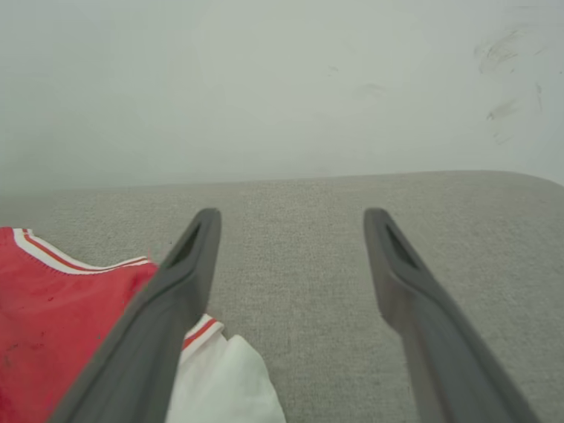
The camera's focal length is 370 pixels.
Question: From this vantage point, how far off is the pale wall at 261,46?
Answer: 492 mm

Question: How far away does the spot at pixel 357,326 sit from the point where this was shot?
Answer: 225 mm

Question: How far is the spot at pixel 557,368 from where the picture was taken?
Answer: 197 mm

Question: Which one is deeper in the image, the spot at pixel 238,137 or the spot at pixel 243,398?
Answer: The spot at pixel 238,137

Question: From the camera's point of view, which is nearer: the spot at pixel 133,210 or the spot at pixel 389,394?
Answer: The spot at pixel 389,394

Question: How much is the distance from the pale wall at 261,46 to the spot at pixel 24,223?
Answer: 355 mm

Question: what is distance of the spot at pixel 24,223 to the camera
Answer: 353 mm

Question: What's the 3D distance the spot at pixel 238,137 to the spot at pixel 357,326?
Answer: 399 mm

